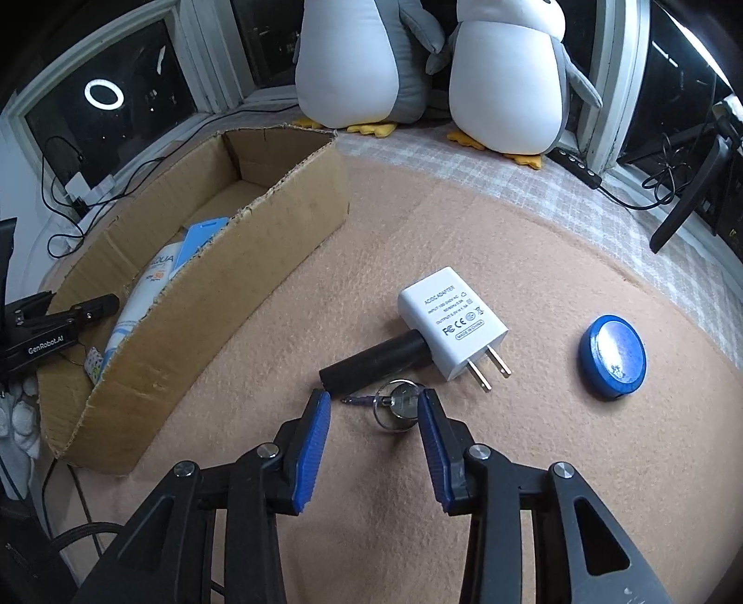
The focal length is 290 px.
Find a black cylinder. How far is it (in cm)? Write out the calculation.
Pixel: (375, 363)
Opposite edges: (367, 348), (381, 379)
Apparent span = sqrt((381 - 367)**2 + (379 - 348)**2) = 34 px
Physical span ~ 1.6 cm
Depth = focal length * physical span / apparent span = 290 * 1.6 / 34 = 13.6 cm
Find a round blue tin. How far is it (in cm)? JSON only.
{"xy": [611, 355], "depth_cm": 11.7}
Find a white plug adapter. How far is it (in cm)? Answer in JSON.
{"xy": [451, 320], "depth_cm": 12.8}
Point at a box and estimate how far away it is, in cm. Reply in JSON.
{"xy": [223, 288], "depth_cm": 13.1}
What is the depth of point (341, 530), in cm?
10.6
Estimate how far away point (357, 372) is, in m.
0.130
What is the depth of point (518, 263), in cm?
16.7
